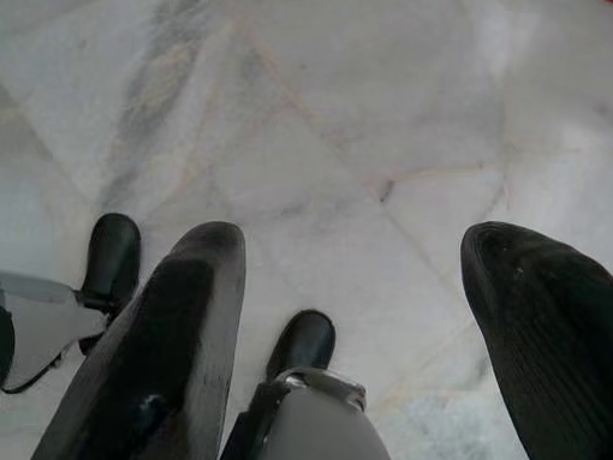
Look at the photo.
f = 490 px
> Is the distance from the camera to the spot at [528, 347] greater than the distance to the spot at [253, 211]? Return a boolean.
False
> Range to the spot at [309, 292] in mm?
655
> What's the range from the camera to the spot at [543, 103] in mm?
669
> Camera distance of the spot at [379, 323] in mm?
652
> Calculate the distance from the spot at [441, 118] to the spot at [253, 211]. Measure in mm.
283
